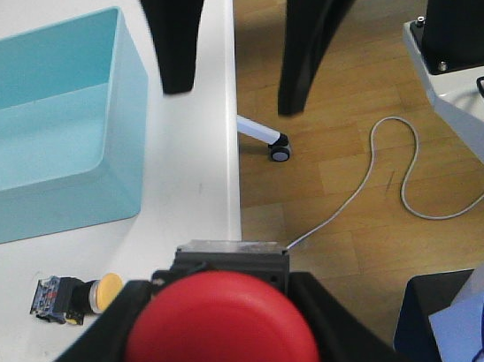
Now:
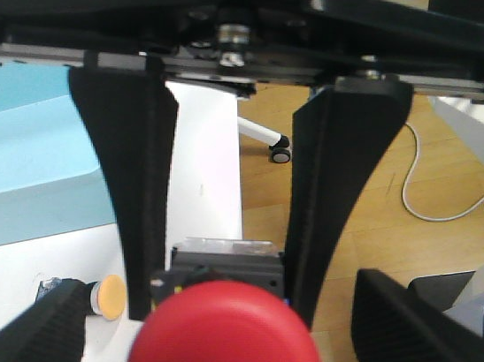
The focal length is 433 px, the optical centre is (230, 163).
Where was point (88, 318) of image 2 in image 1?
[86, 317]
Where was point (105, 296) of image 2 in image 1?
[104, 294]
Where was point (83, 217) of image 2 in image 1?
[81, 216]
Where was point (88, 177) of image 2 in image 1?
[86, 175]
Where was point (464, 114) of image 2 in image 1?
[464, 112]
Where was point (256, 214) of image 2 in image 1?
[255, 212]
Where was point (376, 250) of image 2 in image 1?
[375, 248]
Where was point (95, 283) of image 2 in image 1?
[93, 282]
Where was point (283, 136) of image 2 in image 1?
[282, 134]
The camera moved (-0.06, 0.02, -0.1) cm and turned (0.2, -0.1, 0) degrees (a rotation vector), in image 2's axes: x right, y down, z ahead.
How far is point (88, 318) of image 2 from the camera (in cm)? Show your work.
Same point in image 1: (86, 317)
Lens distortion: small
Corrected for the turn = (86, 317) rotated by (-0.2, 0.1, 0) degrees = (87, 319)
Shift in x = 87 - 88 = -1 px, too small to triangulate
Estimated depth ≈ 41.1 cm
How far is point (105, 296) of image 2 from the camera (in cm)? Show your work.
Same point in image 1: (104, 294)
Lens distortion: small
Corrected for the turn = (104, 294) rotated by (-0.2, 0.1, 0) degrees = (105, 296)
Shift in x = 105 - 105 = 0 px, too small to triangulate
Estimated depth ≈ 38.3 cm
